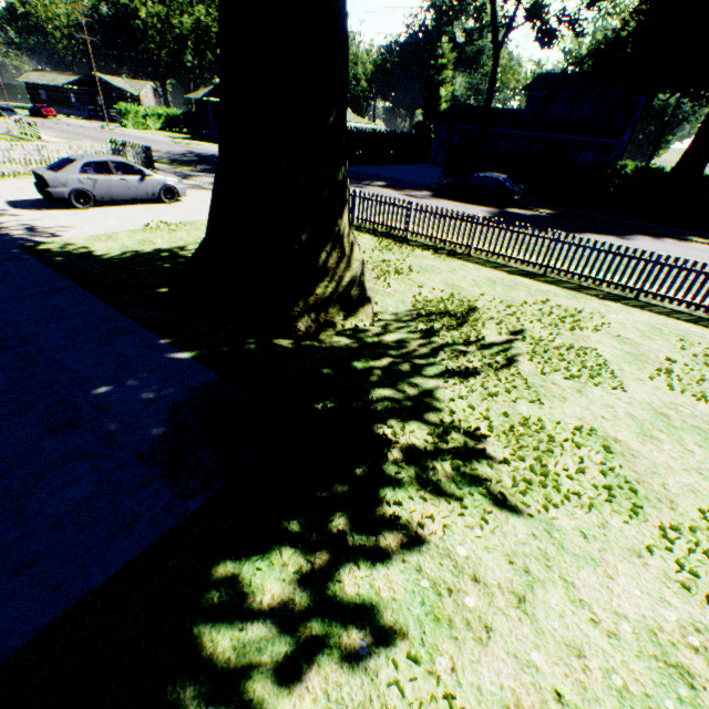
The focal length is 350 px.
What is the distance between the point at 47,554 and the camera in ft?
10.4

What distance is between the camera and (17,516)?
3.41 metres

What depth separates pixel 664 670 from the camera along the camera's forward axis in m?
2.86

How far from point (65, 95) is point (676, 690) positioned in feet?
330

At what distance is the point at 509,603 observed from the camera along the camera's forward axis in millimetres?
3170

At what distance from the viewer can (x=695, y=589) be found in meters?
3.42

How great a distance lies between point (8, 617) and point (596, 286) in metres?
13.4

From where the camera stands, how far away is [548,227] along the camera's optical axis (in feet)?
58.2

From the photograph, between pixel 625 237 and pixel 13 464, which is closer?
pixel 13 464

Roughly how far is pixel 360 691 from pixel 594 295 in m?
10.9

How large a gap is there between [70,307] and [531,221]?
2007cm

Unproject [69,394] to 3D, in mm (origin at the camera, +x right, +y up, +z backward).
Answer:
(-3907, -554, -4855)

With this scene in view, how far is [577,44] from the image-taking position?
67.6 m

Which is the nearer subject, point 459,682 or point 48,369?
point 459,682

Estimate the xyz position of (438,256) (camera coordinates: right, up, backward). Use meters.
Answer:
(2.79, 3.27, -11.82)

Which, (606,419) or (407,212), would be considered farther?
(407,212)

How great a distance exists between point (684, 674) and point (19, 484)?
6.31 m

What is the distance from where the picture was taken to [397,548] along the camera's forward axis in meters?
3.49

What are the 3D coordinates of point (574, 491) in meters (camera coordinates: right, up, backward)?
(2.60, -1.62, -4.20)

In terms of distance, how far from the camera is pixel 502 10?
7231 centimetres

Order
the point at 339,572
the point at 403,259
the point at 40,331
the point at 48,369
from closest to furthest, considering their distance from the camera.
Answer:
the point at 339,572
the point at 48,369
the point at 40,331
the point at 403,259

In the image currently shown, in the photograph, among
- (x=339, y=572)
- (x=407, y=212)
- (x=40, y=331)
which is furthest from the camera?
(x=407, y=212)

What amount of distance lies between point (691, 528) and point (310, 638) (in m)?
4.25
